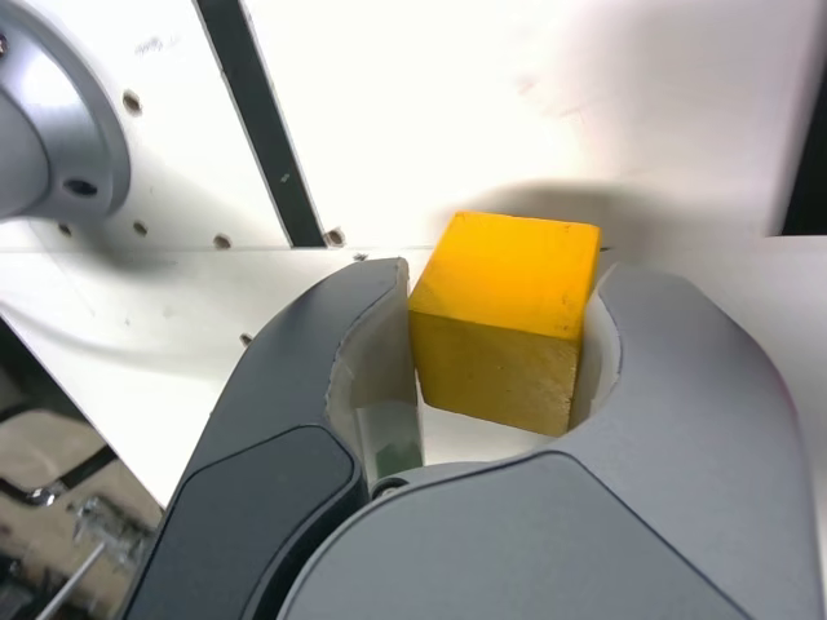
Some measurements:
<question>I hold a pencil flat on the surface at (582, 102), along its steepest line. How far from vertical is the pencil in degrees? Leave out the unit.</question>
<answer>90</answer>
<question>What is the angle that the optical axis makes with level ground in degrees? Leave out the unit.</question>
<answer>47</answer>
